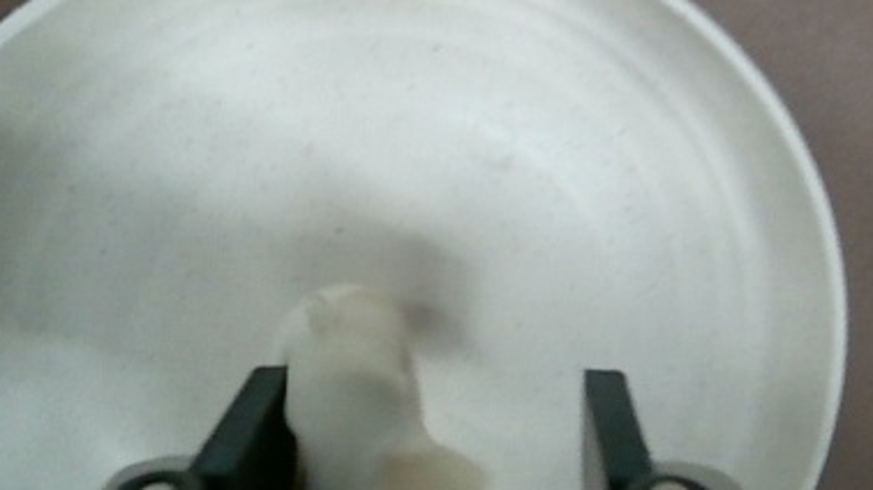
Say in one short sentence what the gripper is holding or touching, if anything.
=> A pale, rounded object is between the jaws, touching or very close to the left one.
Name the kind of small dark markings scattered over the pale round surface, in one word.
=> Specks
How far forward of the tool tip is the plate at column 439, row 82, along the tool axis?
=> Approximately 1.6 cm.
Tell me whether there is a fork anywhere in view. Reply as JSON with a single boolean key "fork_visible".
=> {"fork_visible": false}
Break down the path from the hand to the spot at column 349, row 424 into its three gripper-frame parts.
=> Looks like 1.2 cm to the left, 1.6 cm up and 2.5 cm back.
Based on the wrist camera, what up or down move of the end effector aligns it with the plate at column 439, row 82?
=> You need 6.7 cm up.
